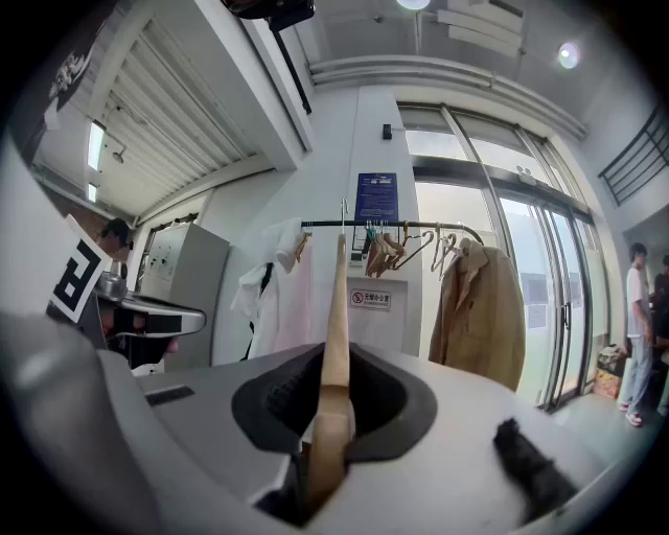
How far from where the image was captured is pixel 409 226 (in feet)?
2.155

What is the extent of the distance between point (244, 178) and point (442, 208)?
7.563 feet

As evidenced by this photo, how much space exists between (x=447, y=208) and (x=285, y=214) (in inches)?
61.49

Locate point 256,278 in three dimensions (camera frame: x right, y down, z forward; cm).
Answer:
(-37.7, 5.7, 70.6)

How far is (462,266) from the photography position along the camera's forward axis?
0.582 meters

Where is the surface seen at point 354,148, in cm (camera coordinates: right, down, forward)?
(18.9, -116.6, 134.7)

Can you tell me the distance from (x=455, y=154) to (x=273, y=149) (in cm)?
222.7

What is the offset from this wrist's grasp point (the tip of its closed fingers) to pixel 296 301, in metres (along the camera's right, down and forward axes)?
(-0.121, 0.061, 0.392)

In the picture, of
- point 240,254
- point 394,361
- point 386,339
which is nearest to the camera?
point 394,361

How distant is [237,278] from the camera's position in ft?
3.995

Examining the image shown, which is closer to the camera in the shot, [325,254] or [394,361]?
[394,361]

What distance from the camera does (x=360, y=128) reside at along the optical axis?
146.6cm

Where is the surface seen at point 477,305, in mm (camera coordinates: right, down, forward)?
(492, 136, 433)

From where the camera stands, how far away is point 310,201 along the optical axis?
1.259m

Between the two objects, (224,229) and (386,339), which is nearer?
(386,339)

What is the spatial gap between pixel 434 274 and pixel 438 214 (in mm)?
809

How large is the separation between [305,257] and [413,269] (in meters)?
0.690

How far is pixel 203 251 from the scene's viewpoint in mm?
1037

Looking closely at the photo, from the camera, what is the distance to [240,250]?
1.298 meters

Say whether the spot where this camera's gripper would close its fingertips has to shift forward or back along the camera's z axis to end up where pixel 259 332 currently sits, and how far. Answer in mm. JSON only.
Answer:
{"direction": "forward", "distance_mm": 506}

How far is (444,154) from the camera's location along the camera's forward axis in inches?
61.58

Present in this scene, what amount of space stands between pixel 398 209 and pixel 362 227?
29.7 cm

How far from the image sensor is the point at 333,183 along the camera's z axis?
125.9 centimetres

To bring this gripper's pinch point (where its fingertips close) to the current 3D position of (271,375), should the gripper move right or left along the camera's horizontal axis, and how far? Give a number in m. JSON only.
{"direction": "left", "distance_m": 0.023}

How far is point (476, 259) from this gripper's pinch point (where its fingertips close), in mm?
634

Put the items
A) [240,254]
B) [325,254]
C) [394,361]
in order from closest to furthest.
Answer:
[394,361] < [325,254] < [240,254]

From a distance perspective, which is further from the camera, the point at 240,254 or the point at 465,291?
the point at 240,254
